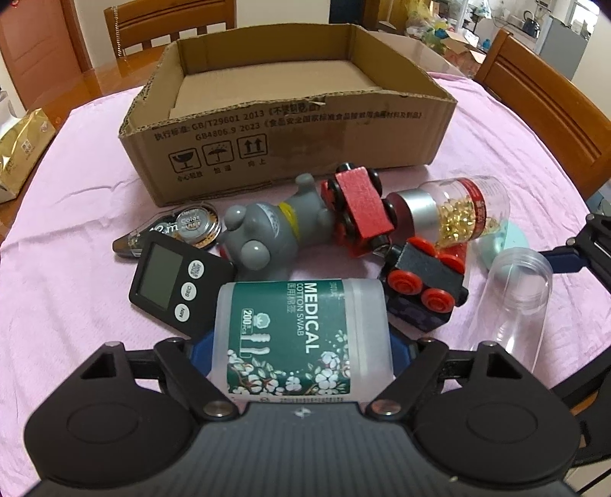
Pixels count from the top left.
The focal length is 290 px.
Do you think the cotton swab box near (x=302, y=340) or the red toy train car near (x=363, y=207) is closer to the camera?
The cotton swab box is in front.
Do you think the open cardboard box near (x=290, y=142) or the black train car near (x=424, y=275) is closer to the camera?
The black train car is in front.
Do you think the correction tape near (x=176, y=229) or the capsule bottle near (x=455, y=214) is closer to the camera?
The capsule bottle is in front.
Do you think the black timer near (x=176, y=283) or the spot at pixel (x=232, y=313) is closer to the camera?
The spot at pixel (x=232, y=313) is in front.
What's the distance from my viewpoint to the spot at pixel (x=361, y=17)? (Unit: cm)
Estimated at 277.9 cm.
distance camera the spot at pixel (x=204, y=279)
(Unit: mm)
Maybe 159 mm.
